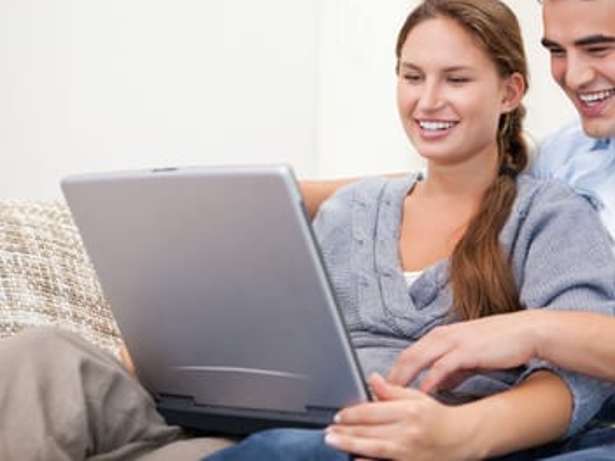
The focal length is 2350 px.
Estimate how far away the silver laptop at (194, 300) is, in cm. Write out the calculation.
Endpoints: (161, 168), (254, 432)
Physical span ≈ 27.8 cm
Span in the image = √((254 - 161)² + (432 - 168)²) = 280 px
Distance = focal length × physical span / span in the image = 2350 × 27.8 / 280 = 233.3 cm
